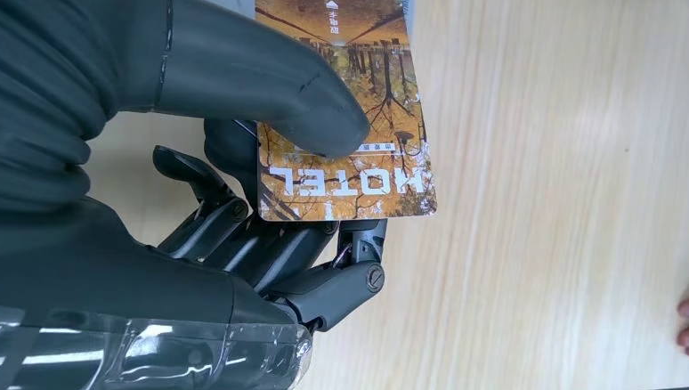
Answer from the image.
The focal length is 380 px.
**Question:** Can you tell if the point at column 585, row 166 is more than 60 centimetres away from the camera?
**Answer:** nope

**Question:** Say how much deeper the point at column 538, row 331 sits than the point at column 159, row 126.
**Answer:** 8.2 centimetres

**Question:** distance camera the point at column 376, row 372
**Answer:** 21.7 centimetres

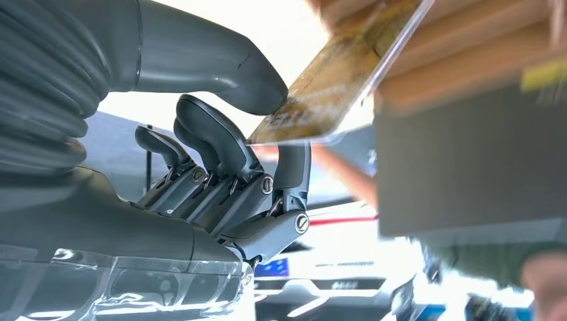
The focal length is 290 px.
**Question:** Can you tell if the point at column 387, row 225 is more than 16 centimetres away from the camera?
**Answer:** yep

**Question:** Say how much deeper the point at column 117, row 106 sits than the point at column 539, row 29.
**Answer:** 26.9 centimetres

**Question:** distance camera the point at column 368, row 290
**Answer:** 445.2 centimetres

